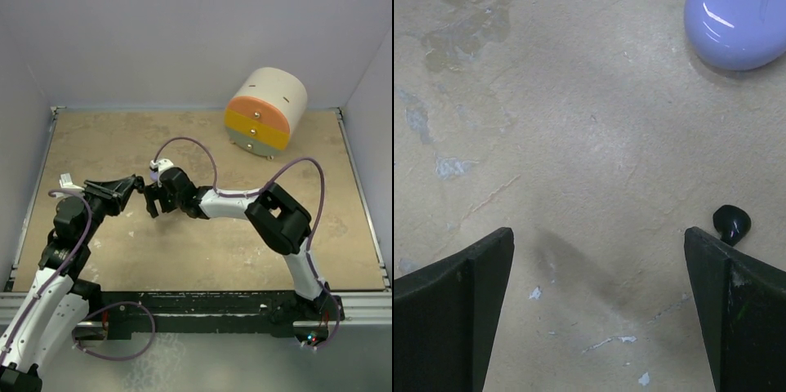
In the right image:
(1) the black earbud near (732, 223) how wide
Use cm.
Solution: 1.6 cm.
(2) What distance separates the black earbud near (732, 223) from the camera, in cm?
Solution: 14.0 cm.
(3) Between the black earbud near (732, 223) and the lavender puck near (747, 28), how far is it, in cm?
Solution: 8.0 cm.
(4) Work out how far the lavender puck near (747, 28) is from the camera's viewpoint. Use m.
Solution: 0.126 m.
